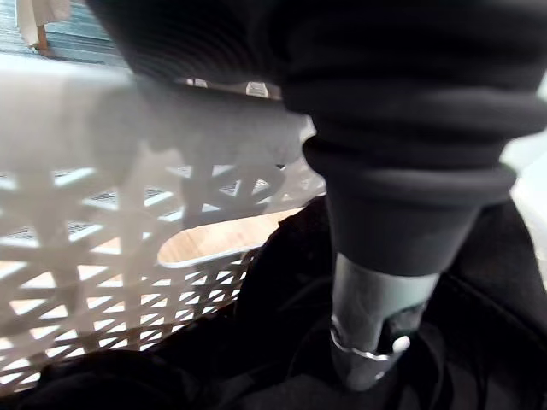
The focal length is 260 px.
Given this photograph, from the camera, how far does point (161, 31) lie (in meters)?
0.062

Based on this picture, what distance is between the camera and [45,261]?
93 mm

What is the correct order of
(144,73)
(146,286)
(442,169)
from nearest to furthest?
(442,169)
(144,73)
(146,286)

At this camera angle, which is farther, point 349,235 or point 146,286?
point 146,286

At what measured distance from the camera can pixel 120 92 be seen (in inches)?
2.51

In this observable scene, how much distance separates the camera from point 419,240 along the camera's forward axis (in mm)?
60

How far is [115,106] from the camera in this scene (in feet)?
0.215

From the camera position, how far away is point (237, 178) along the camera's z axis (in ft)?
0.340

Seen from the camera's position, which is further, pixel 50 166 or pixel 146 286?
pixel 146 286

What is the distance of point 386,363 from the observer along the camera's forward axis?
8.8 cm

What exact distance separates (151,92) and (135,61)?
0.011 meters

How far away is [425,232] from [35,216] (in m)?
0.109

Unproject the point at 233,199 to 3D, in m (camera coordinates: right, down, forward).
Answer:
(-0.020, -0.006, 0.114)

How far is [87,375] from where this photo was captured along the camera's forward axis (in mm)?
132

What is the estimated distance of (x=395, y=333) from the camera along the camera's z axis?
0.268ft

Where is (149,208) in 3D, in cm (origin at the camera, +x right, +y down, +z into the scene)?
(-4.9, -0.2, 9.7)

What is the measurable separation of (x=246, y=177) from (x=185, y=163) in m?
0.025

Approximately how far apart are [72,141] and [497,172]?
0.330ft

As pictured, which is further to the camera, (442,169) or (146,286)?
(146,286)

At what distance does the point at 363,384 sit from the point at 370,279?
52 millimetres

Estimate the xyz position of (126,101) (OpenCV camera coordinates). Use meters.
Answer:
(-0.039, -0.029, 0.066)

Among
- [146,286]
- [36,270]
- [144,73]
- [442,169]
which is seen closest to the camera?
[442,169]

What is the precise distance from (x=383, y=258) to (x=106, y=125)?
0.262ft
